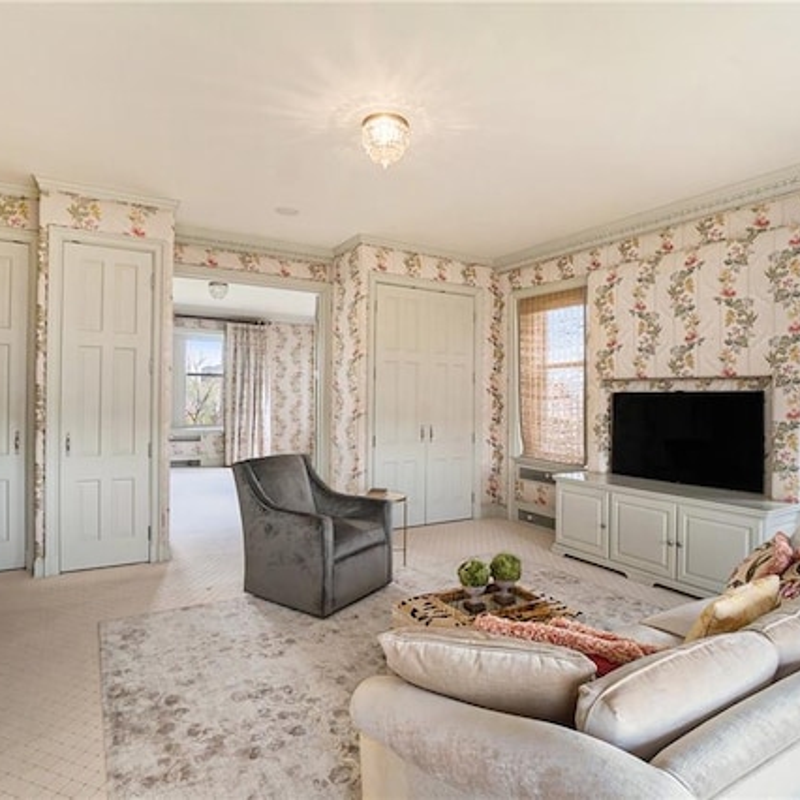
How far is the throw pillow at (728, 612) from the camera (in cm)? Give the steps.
Edges: (688, 634), (780, 587)
Real size ≈ 28.9 cm
Apparent size = √((780 − 688)² + (634 − 587)²) = 103 px
Focal length ≈ 570 px
Distance = focal length × real size / apparent size = 570 × 28.9 / 103 = 159.9 cm
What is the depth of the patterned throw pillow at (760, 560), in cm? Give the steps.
Edges: (726, 589), (790, 542)
Real size ≈ 29.9 cm
Apparent size = √((790 − 726)² + (589 − 542)²) = 79 px
Distance = focal length × real size / apparent size = 570 × 29.9 / 79 = 215.7 cm
